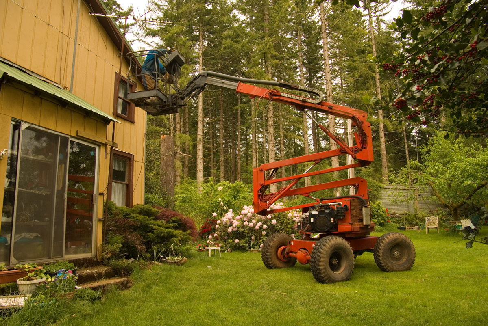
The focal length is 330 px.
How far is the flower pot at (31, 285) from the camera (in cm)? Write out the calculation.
Edges: (16, 282), (45, 280)
True size: about 38.6 cm
Apparent size = sqrt((45 - 16)^2 + (282 - 280)^2) = 29 px
Depth = focal length * true size / apparent size = 330 * 38.6 / 29 = 439.2 cm
